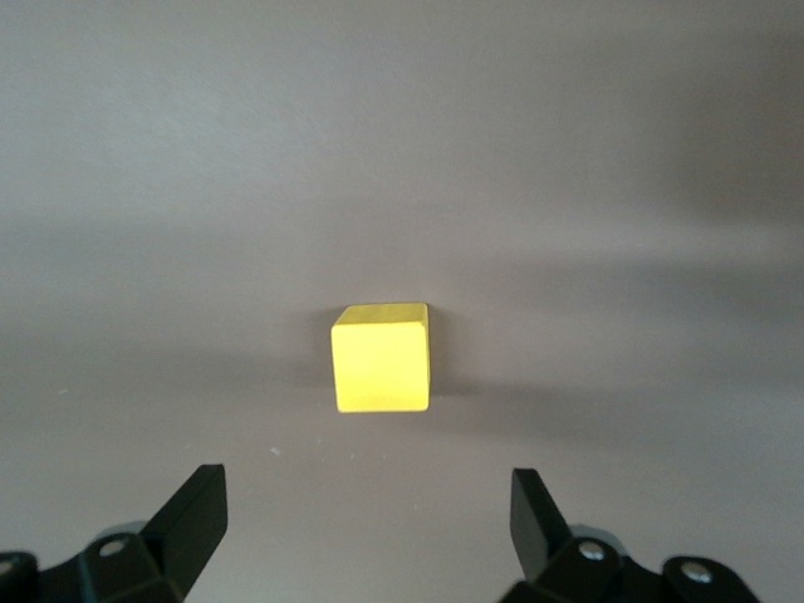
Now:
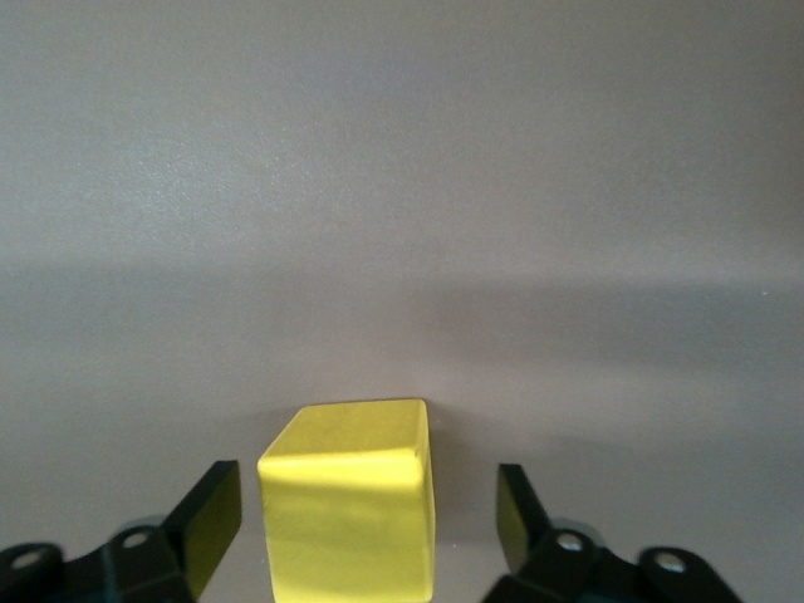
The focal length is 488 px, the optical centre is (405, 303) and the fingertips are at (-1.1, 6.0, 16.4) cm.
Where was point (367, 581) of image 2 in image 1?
[391, 395]
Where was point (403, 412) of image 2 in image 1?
[414, 307]
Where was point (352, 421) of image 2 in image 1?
[383, 311]
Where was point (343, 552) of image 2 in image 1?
[378, 378]
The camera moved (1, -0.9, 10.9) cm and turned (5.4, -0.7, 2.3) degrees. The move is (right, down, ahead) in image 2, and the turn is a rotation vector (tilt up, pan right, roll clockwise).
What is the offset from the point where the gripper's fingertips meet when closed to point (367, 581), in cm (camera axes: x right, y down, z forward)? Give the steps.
Same point in image 1: (391, 395)
Lens distortion: small
With the camera's turn undone = (391, 395) rotated by (-5.4, 0.7, -2.3) degrees = (401, 444)
Shift in y = 444 - 581 = -137 px
Pixels from centre = 444 - 303 = 141 px
Depth = (focal length * move down - pixels from centre * move ahead) / shift = (488 * (-0.9) - 141 * 10.9) / (-137) = (-439.2 - 1536.9) / (-137) = -1976.1 / (-137) = 14.4 cm
Right of the camera = (x - centre x) * depth / focal length = (367 - 405) * 14.4 / 488 = -1.1 cm
Down from the camera = (y - centre y) * depth / focal length = (581 - 303) * 14.4 / 488 = 8.2 cm
Offset = (right, down, depth) - fingertips = (-1.1, 8.2, 14.4) - (-1.1, 6.0, 16.4) = (0.0, 2.2, -2.0) cm
Between the fingers? no
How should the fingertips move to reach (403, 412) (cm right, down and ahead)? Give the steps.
Same point in image 1: (414, 307)
Lens distortion: small
With the camera's turn undone = (414, 307) rotated by (-5.4, 0.7, -2.3) degrees = (421, 353)
Shift in y = 353 - 412 = -59 px
Pixels from centre = 353 - 303 = 50 px
Depth = (focal length * move down - pixels from centre * move ahead) / shift = (488 * (-0.9) - 50 * 10.9) / (-59) = (-439.2 - 545) / (-59) = -984.2 / (-59) = 16.7 cm
Right of the camera = (x - centre x) * depth / focal length = (403 - 405) * 16.7 / 488 = -0.1 cm
Down from the camera = (y - centre y) * depth / focal length = (412 - 303) * 16.7 / 488 = 3.7 cm
Offset = (right, down, depth) - fingertips = (-0.1, 3.7, 16.7) - (-1.1, 6.0, 16.4) = (1.0, -2.3, 0.3) cm
Between the fingers? no
